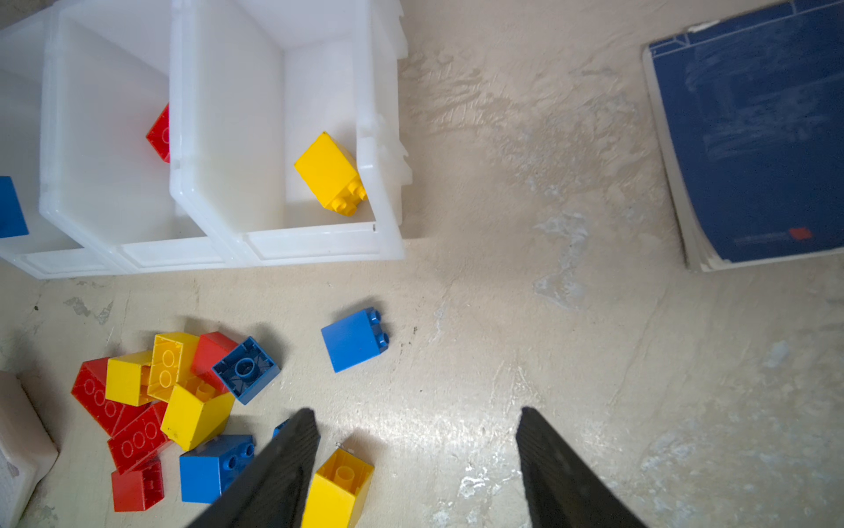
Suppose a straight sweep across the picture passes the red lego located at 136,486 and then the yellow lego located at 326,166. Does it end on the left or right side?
Right.

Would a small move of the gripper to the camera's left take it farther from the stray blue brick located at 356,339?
No.

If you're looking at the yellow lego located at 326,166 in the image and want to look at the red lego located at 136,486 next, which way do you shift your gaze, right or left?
Left.

